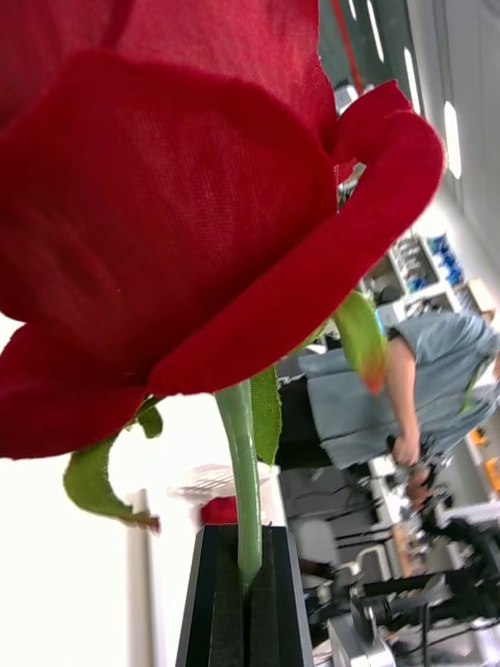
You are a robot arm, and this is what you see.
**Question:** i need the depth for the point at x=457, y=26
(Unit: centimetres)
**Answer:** 426.7

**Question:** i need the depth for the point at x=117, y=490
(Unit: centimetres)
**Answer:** 57.3

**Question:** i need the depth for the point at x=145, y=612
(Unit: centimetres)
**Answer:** 54.0

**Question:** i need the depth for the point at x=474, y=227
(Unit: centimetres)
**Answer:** 574.3

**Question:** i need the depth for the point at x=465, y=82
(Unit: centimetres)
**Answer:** 456.5

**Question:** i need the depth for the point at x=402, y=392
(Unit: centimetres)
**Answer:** 125.7

